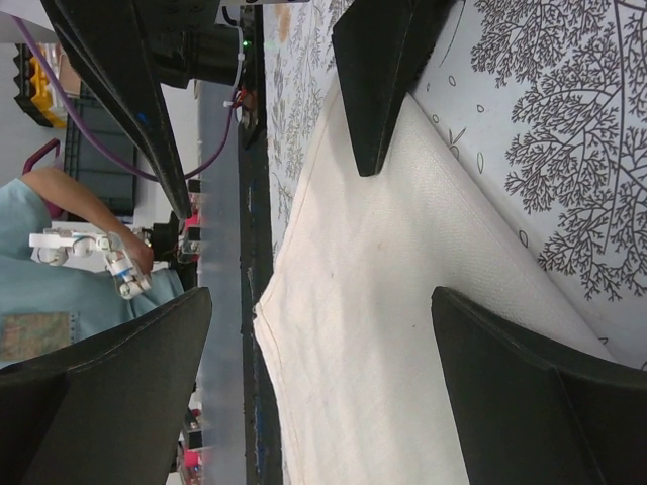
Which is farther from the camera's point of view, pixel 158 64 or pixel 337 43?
pixel 158 64

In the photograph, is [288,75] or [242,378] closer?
[288,75]

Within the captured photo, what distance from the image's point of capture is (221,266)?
23.62 inches

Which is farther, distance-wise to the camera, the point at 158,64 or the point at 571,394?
the point at 158,64

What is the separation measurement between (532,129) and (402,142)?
0.064 metres

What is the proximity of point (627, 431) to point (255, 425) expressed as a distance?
39.6 cm

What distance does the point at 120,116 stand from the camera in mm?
157

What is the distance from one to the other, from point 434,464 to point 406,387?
0.100 ft

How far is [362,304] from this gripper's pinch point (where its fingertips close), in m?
0.061

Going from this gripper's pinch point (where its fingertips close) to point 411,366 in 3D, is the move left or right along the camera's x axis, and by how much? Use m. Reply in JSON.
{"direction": "right", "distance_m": 0.039}

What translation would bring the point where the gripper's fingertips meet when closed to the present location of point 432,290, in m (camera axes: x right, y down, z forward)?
(0.045, -0.002, 0.009)

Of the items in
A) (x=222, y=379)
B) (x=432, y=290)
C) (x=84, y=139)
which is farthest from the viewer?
(x=84, y=139)

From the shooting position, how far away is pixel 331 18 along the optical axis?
25.8 cm

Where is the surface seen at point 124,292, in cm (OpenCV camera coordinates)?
(-47.7, 10.9, 94.6)

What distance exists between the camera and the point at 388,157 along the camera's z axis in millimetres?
188

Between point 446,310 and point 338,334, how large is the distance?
0.105m

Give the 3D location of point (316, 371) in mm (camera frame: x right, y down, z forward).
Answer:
(-4, 79, 253)

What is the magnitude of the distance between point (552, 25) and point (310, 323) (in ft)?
0.667

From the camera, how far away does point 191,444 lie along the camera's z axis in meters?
0.764

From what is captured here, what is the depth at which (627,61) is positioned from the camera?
98mm

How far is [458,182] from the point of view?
0.150 metres

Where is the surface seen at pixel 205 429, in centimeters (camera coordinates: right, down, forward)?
(-21.4, 33.1, 71.3)

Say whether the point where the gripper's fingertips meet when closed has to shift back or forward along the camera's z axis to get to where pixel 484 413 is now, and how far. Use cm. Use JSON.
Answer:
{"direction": "back", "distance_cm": 4.9}

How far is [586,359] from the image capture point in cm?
8.0

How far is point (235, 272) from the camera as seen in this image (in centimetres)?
50.7

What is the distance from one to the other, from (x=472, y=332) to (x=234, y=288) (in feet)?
1.418

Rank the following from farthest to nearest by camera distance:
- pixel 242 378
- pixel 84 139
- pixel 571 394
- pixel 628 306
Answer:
pixel 84 139, pixel 242 378, pixel 628 306, pixel 571 394
